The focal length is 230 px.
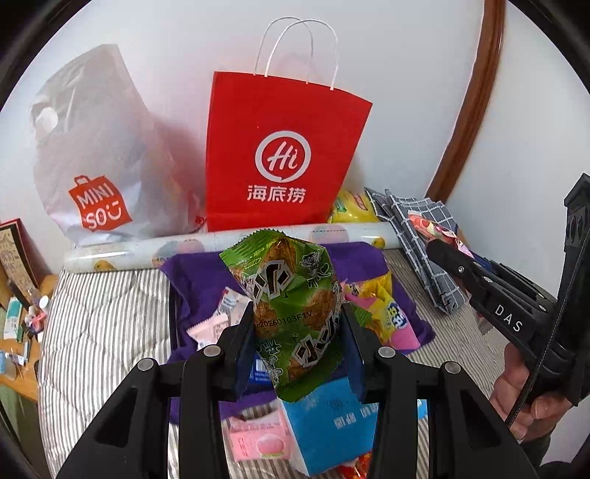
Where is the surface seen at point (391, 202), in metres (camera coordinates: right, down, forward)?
(0.194, -0.103, 0.446)

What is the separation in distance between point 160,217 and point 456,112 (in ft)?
2.622

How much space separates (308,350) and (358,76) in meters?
0.500

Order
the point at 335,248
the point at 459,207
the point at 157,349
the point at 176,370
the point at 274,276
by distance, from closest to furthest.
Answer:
the point at 176,370, the point at 274,276, the point at 157,349, the point at 335,248, the point at 459,207

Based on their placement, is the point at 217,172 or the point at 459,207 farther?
the point at 459,207

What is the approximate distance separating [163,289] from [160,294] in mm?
10

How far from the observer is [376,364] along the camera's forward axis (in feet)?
0.233

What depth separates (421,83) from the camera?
392 mm

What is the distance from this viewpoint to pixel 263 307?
0.301 ft

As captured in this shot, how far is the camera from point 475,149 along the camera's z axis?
19.26 inches

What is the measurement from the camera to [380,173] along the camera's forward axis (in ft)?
1.841

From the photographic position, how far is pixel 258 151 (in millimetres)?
296

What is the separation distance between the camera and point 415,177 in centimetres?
61.0

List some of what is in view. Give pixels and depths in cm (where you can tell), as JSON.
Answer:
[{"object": "white plastic Miniso bag", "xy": [96, 162]}, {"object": "purple cloth", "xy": [195, 276], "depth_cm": 29.5}, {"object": "red paper bag", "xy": [280, 158], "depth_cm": 31.4}, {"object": "puffy green snack bag", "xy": [291, 295], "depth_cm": 9.1}, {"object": "rolled printed sheet", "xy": [140, 251], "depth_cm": 26.6}, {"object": "blue box", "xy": [328, 424], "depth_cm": 15.5}]

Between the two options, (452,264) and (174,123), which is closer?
(452,264)

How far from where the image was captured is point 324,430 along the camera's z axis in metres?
0.150

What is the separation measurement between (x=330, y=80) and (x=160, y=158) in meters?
0.344

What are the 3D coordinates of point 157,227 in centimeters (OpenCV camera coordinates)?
(-21.1, -3.4, 28.7)
